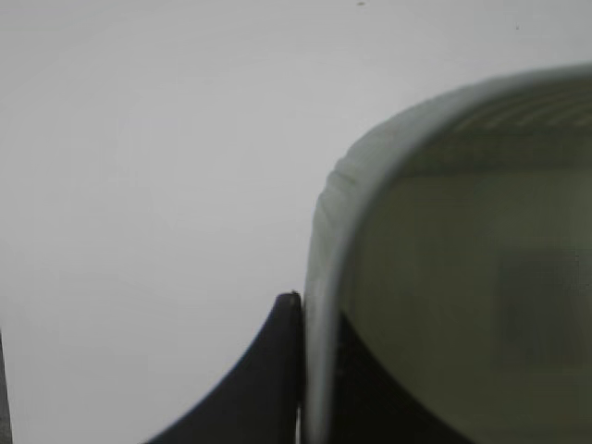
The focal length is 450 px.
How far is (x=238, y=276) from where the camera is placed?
0.285m

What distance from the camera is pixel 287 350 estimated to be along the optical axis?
89 mm

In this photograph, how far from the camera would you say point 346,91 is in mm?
261

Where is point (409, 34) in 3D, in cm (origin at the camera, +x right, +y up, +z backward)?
(6.2, 9.4, -25.1)

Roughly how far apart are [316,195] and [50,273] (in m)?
0.194

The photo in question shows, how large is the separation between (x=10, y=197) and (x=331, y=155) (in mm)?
226

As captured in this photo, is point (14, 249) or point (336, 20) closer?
point (336, 20)

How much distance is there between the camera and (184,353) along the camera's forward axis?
29.7 cm

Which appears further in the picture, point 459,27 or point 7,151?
point 7,151

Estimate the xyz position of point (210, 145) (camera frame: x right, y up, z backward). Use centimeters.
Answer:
(-5.3, 3.8, -28.2)

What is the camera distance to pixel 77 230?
0.308 metres

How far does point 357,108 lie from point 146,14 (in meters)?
0.146

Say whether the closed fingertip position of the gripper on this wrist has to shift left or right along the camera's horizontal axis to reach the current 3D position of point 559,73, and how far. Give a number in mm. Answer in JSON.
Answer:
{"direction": "right", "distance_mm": 127}

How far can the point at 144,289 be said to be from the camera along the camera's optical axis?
0.986 feet

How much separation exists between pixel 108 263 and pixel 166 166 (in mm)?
78

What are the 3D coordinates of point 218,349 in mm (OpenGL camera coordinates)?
(-49, -91, -292)

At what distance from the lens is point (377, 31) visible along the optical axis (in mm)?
255

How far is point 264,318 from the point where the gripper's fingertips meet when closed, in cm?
16.9

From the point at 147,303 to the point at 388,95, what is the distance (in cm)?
20.1

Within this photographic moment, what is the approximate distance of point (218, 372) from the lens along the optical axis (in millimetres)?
293

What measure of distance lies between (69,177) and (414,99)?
0.745ft

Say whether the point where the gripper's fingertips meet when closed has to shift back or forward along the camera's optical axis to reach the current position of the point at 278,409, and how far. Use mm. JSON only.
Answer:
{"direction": "back", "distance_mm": 50}

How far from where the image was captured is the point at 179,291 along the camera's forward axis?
29.5 centimetres

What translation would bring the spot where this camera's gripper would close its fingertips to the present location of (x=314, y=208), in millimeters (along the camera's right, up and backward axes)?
(9, 34, -150)

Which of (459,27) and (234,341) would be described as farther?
(234,341)
